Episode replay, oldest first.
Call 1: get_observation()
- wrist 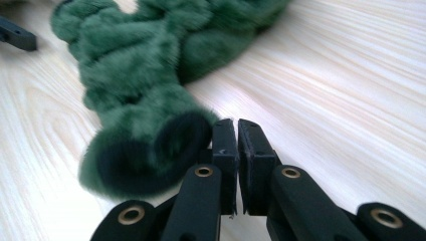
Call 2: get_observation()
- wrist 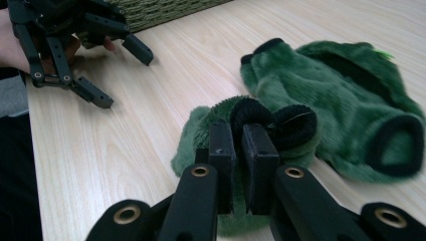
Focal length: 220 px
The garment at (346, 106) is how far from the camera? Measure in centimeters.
18.4
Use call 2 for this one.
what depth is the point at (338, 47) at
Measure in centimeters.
23.7
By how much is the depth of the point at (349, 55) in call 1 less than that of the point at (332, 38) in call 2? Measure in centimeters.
13.6
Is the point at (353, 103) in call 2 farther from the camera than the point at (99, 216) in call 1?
Yes
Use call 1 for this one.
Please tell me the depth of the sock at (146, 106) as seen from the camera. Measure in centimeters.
12.4
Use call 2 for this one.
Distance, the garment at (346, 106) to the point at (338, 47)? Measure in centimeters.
8.9
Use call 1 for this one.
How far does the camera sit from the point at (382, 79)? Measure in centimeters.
15.7
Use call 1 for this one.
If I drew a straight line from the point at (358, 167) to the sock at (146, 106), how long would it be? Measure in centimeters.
12.8
